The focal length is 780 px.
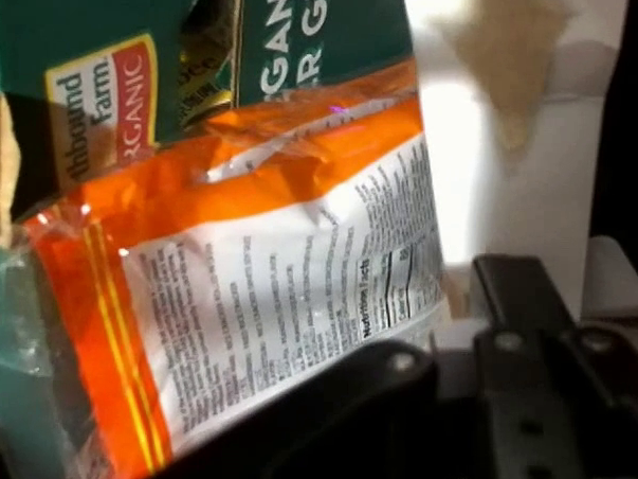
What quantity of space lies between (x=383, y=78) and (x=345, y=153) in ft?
0.245

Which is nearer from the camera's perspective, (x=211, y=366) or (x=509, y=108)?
(x=509, y=108)

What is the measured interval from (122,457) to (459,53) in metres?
0.242

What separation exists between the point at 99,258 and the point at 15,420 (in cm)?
9.7

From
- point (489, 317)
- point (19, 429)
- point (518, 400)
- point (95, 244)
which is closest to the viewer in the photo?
point (518, 400)

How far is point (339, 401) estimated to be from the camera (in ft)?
0.362

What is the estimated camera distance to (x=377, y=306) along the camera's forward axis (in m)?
0.388

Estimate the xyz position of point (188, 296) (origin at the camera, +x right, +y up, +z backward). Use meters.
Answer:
(-0.053, -0.023, -0.323)

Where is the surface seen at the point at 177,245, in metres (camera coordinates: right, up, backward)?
(-0.055, -0.002, -0.309)

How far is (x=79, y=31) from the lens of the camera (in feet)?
0.913

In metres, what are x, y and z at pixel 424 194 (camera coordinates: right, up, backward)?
(0.053, 0.022, -0.383)

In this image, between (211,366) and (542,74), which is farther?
(211,366)

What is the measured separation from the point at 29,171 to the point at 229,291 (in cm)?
9.3

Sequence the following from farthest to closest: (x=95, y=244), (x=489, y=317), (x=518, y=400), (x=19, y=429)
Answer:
(x=19, y=429), (x=95, y=244), (x=489, y=317), (x=518, y=400)

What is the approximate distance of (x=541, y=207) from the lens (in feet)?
0.561

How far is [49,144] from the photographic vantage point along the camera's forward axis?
293 millimetres

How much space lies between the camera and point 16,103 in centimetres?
27.2

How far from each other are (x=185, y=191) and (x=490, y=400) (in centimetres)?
22.1

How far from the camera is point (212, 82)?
361 millimetres

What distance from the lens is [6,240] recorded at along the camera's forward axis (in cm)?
28.3

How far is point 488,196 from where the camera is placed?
0.175m

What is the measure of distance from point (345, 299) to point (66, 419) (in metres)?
0.133

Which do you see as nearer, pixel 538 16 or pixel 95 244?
pixel 538 16
